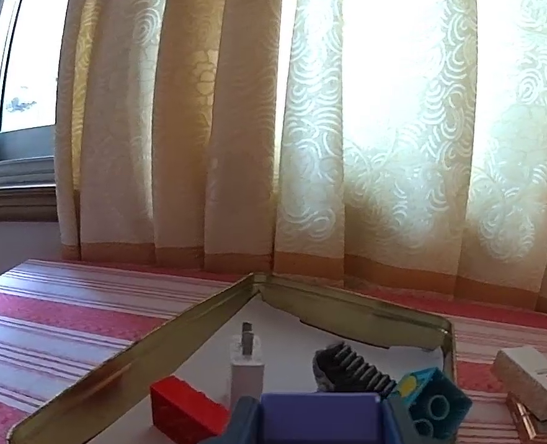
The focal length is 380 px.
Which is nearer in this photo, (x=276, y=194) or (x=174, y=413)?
(x=174, y=413)

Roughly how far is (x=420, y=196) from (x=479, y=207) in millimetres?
100

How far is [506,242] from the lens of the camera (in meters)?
0.46

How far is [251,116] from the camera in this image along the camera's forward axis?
0.44m

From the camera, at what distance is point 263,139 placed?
452mm

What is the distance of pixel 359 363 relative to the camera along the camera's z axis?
222 millimetres

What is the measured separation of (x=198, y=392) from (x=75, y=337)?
0.596ft

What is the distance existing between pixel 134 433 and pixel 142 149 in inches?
14.06

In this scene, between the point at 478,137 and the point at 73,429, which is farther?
the point at 478,137

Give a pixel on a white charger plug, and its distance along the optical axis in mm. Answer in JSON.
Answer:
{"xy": [247, 374], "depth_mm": 210}

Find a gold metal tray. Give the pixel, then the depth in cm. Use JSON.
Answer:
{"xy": [113, 377], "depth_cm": 19.9}

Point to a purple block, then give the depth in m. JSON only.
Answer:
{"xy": [320, 427], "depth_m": 0.095}

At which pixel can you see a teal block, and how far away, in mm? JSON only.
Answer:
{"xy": [431, 401], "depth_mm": 161}

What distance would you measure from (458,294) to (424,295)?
0.194ft

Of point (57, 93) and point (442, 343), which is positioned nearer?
point (442, 343)

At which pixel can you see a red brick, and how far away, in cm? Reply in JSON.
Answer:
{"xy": [184, 411], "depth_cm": 18.2}

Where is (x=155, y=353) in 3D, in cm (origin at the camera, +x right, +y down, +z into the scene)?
(-8.2, 8.5, 23.8)

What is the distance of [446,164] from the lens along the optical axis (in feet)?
1.42

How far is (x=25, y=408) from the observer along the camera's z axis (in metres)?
0.21

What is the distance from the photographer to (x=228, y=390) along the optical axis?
24.7cm

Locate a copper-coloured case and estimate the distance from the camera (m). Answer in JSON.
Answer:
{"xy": [540, 429], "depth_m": 0.197}

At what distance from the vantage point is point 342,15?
410 mm

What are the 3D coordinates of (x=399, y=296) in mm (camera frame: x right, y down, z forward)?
(169, 97, 484)
